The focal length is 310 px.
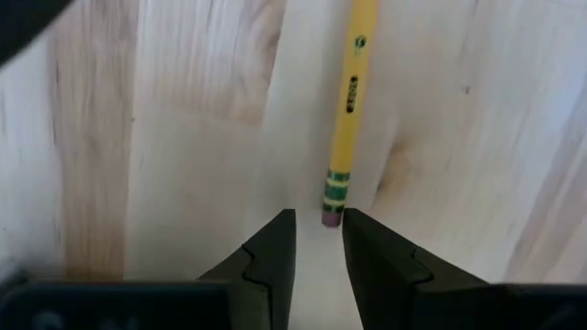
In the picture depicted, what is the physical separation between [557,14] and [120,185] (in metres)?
0.152

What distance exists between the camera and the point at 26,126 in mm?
107

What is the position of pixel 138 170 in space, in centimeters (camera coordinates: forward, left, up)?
(11.1, 5.6, -0.2)

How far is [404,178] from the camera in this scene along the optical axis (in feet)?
0.354

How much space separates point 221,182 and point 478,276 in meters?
0.105

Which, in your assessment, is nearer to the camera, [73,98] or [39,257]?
[73,98]

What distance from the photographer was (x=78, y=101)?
10.4cm

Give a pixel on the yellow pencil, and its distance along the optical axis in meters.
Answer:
(349,100), 0.097 meters

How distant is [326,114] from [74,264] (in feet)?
0.387

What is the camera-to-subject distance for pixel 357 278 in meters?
0.089

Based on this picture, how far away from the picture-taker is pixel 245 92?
0.101 metres

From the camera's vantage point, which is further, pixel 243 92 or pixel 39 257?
pixel 39 257

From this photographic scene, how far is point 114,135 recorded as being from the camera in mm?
107

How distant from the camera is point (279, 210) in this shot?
0.113 m

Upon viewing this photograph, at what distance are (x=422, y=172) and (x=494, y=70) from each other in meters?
0.038

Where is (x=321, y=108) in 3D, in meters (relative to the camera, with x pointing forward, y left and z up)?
(0.101, -0.009, 0.019)

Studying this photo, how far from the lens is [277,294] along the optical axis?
2.53 inches
